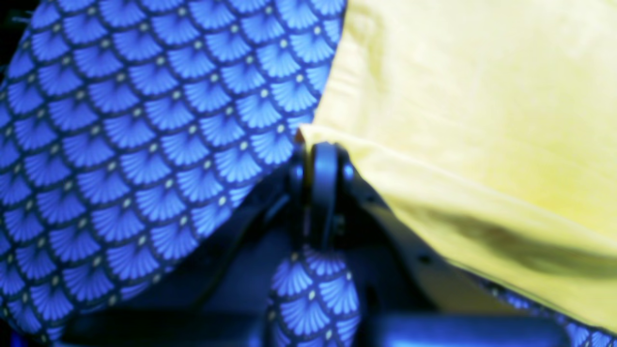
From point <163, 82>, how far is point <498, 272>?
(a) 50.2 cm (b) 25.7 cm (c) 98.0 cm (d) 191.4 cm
(b)
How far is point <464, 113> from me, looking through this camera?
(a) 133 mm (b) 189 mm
(b)
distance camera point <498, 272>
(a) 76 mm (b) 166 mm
(b)
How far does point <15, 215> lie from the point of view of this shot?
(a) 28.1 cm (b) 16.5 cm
(b)
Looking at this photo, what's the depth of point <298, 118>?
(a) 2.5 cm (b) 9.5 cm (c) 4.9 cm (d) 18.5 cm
(d)
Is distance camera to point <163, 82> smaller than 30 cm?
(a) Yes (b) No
(a)
